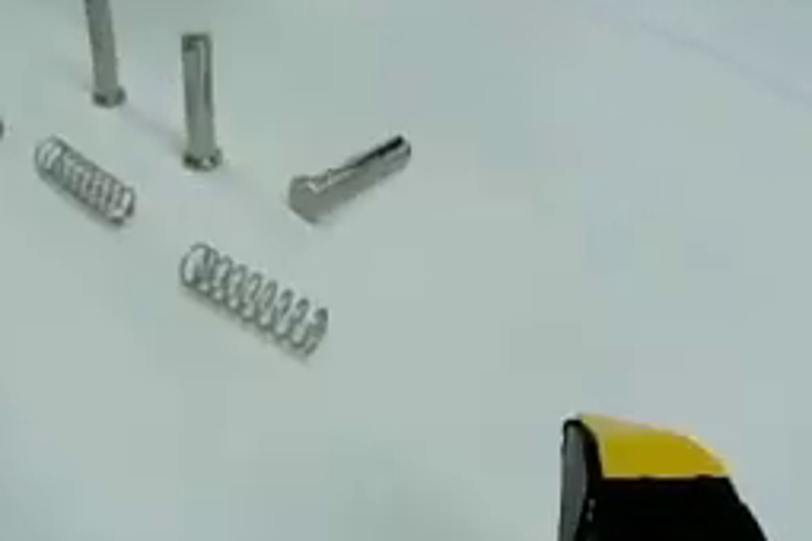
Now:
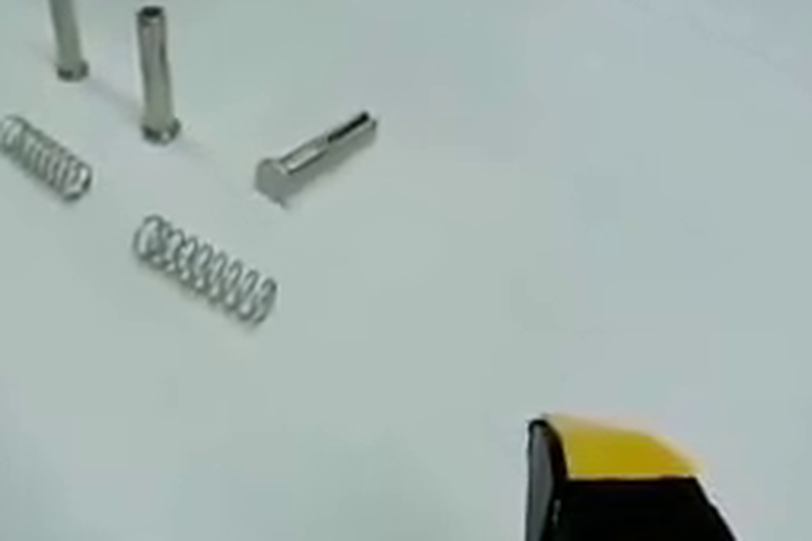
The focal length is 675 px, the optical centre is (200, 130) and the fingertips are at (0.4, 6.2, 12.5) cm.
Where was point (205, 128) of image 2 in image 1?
[242, 153]
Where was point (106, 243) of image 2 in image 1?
[149, 269]
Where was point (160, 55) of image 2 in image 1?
[205, 83]
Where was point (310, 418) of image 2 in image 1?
[356, 443]
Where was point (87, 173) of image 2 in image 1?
[130, 197]
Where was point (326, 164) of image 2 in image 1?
[359, 184]
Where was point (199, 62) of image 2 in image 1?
[235, 88]
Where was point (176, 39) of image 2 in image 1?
[217, 68]
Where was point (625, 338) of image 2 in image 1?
[653, 349]
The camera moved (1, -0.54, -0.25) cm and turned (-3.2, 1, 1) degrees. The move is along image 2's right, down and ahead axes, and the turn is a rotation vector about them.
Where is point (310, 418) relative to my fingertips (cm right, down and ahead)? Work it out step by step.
In image 1: (356, 443)
Lens distortion: too large to triangulate
Depth ≈ 18.0 cm
Right of the camera ≈ 3.2 cm
Down from the camera ≈ 8.3 cm
Offset = (right, down, depth) - fingertips = (3.2, 8.3, 18.0) - (0.4, 6.2, 12.5) = (2.8, 2.1, 5.5) cm
Would the fingertips close on that exact spot? no
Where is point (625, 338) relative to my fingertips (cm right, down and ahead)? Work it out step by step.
In image 1: (653, 349)
Lens distortion: too large to triangulate
Depth ≈ 18.7 cm
Right of the camera ≈ 14.3 cm
Down from the camera ≈ 7.0 cm
Offset = (right, down, depth) - fingertips = (14.3, 7.0, 18.7) - (0.4, 6.2, 12.5) = (13.9, 0.8, 6.2) cm
Would the fingertips close on that exact spot? no
